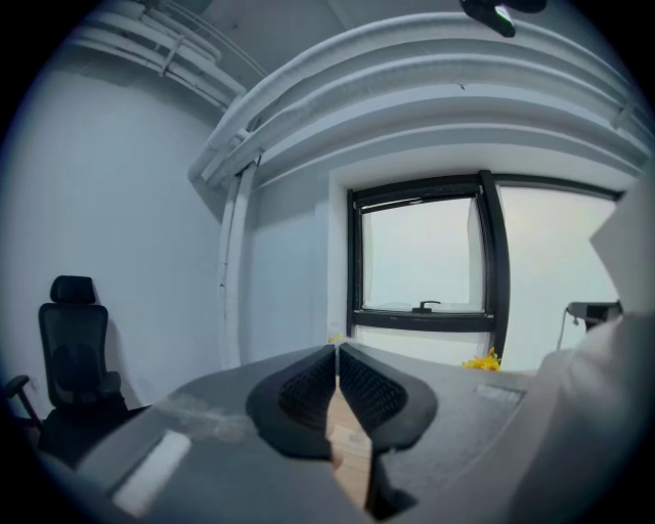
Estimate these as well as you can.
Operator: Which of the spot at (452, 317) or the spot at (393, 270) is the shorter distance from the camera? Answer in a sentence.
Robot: The spot at (452, 317) is closer.
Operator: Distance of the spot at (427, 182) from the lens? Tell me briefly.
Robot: 796 mm from the camera.
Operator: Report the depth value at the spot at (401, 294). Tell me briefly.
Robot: Approximately 920 mm.
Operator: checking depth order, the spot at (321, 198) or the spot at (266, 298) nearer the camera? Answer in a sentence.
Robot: The nearer one is the spot at (321, 198).
